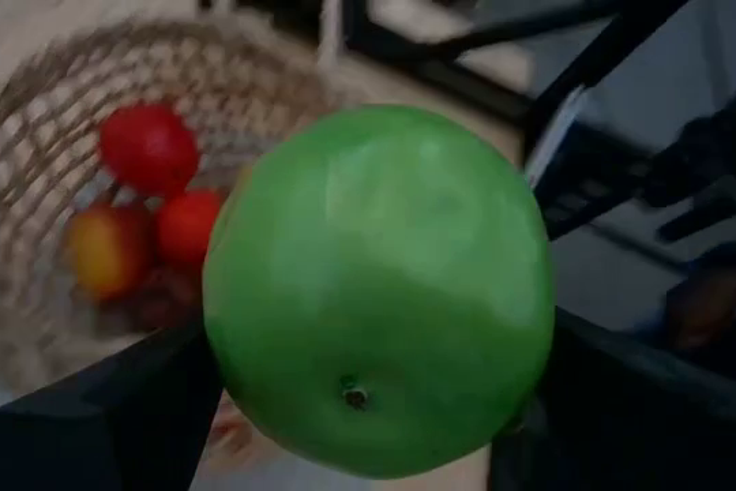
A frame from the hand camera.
**Question:** How far are you from the green apple at (378, 289)? Measure from the fingertips. Tell me briefly.
**Answer:** Looks like 40 mm.

